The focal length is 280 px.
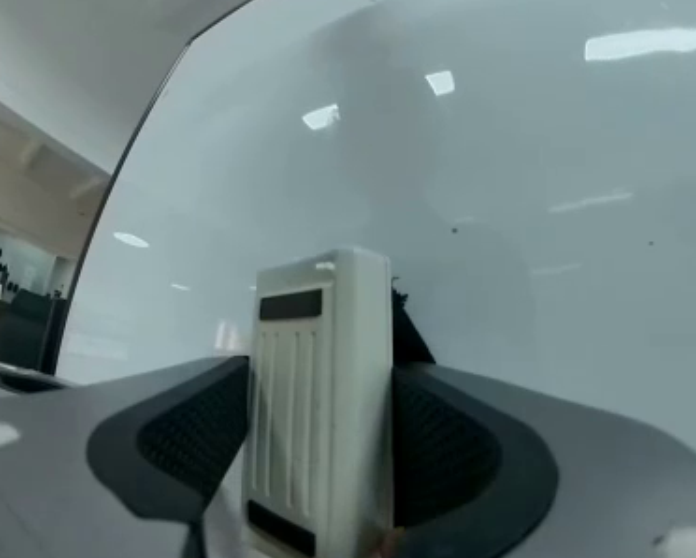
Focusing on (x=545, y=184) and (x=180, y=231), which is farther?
(x=180, y=231)

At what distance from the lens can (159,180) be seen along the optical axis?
0.281 m

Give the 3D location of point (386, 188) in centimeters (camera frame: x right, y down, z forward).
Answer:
(2.3, -5.3, 16.0)

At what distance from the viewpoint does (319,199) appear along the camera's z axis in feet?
0.586

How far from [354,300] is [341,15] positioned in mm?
320

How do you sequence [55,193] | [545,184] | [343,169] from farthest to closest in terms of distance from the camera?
[55,193], [343,169], [545,184]

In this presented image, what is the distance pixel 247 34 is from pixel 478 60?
1.202 feet

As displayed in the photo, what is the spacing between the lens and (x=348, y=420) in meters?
0.085

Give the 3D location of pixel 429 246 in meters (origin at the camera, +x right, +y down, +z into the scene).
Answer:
(0.042, -0.016, 0.142)

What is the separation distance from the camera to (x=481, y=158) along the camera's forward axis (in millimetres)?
140

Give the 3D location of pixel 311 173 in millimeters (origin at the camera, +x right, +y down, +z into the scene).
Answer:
(-25, -74, 187)

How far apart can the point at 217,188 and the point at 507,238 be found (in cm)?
22.7

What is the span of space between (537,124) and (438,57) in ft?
0.306

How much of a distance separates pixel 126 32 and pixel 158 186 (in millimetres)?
2934

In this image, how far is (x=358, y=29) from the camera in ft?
0.686

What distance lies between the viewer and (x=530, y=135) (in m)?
0.130

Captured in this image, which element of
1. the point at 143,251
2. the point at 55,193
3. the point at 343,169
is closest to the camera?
the point at 343,169

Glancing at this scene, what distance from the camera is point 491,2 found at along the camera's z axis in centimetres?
15.3

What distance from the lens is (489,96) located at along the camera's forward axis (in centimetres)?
14.3

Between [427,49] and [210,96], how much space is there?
0.281m

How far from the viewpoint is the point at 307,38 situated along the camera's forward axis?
23.9 centimetres

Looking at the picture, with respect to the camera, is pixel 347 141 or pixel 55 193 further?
pixel 55 193

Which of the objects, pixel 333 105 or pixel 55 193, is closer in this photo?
pixel 333 105
